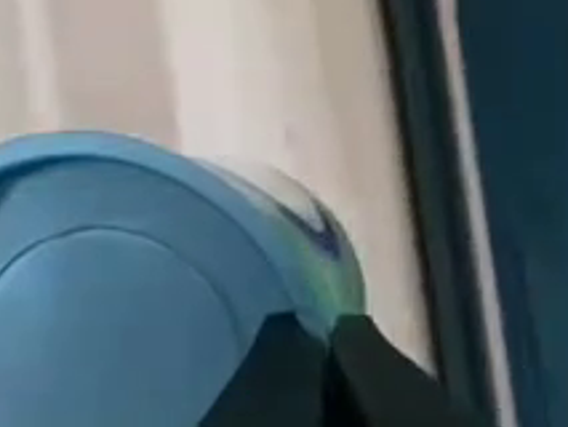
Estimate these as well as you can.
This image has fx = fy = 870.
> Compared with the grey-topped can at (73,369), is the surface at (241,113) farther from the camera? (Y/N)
Y
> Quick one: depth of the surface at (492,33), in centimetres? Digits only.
137.6
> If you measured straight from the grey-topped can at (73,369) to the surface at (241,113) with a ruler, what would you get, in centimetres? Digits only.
26.5
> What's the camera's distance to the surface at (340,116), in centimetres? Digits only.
38.6
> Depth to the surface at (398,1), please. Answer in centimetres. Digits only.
38.6
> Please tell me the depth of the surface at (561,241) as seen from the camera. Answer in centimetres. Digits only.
140.5
